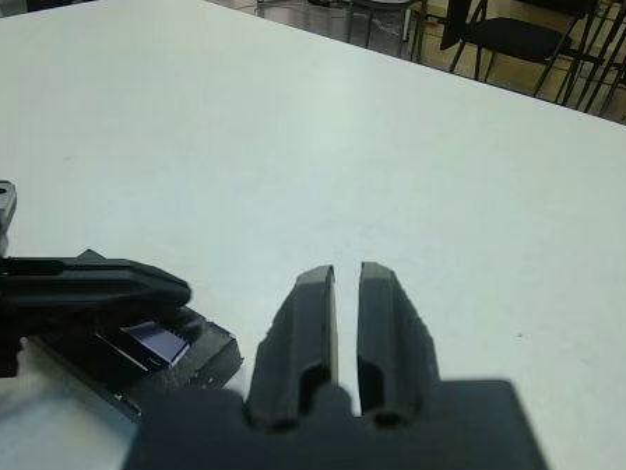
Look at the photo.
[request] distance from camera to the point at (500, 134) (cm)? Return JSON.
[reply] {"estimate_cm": 47.2}
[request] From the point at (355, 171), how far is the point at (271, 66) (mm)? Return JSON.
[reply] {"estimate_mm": 293}
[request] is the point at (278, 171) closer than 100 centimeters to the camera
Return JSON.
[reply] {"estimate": true}
